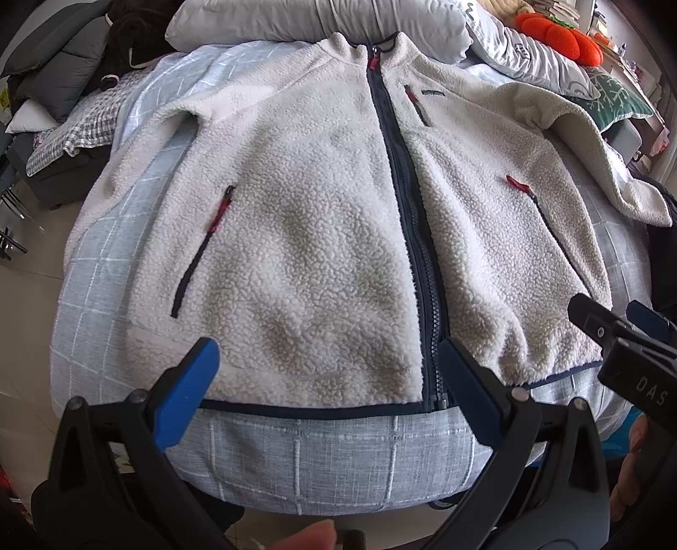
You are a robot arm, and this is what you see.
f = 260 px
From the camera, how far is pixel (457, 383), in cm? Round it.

Approximately 9 cm.

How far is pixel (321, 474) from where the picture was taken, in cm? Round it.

13 cm or so.

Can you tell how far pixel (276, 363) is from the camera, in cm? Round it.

That's 16 cm.

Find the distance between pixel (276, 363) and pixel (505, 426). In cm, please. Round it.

Around 14 cm, point to point.

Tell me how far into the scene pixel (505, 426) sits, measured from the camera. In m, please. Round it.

Looks like 0.06 m.

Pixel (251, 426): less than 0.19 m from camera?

Yes

